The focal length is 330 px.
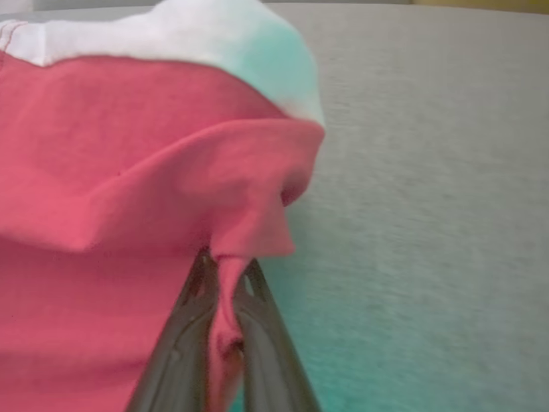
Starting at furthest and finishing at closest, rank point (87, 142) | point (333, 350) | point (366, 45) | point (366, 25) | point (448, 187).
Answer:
point (366, 25) → point (366, 45) → point (448, 187) → point (333, 350) → point (87, 142)

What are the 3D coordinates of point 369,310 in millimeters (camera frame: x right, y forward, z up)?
(37, 135, -42)

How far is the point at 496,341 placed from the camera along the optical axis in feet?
0.43

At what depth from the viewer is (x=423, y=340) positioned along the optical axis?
130mm

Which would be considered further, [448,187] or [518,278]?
[448,187]

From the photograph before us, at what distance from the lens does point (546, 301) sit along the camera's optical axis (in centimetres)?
14.2

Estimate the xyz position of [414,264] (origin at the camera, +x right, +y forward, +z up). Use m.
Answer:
(0.058, 0.147, -0.025)

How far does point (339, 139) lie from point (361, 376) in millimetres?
118

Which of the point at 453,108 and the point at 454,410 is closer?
the point at 454,410

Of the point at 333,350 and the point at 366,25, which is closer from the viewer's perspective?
the point at 333,350

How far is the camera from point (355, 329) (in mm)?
131

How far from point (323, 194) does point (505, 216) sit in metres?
0.08

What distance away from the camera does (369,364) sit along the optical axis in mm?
124

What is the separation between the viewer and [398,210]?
0.16 m

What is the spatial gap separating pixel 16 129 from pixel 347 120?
162 millimetres

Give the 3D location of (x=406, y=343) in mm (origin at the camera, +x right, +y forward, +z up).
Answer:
(50, 129, -52)

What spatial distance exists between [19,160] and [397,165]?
6.58 inches

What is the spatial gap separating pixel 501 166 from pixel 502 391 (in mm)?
109

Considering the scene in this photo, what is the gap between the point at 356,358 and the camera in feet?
0.41

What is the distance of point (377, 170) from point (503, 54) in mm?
157

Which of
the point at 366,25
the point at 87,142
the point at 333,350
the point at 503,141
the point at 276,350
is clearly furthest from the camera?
the point at 366,25

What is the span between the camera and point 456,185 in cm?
17.3

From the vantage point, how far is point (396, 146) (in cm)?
18.6
